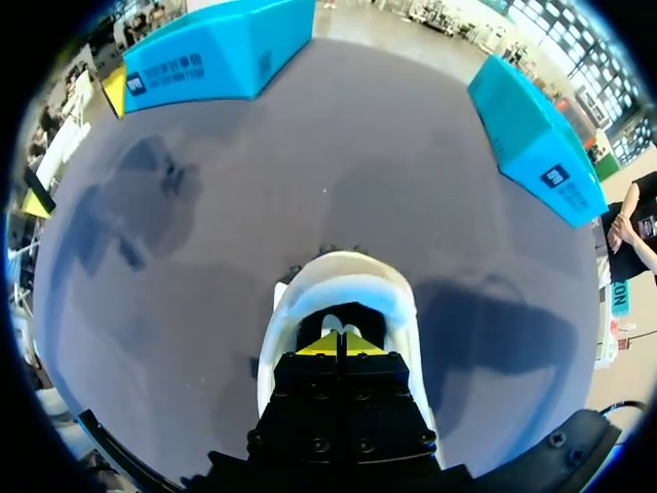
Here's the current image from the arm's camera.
nearer of the spot at pixel (395, 429) and the spot at pixel (253, 144) ... The spot at pixel (395, 429).
the spot at pixel (207, 106) depth (from camera) ... 0.221 metres.
the spot at pixel (315, 227) depth value ... 0.199 metres.
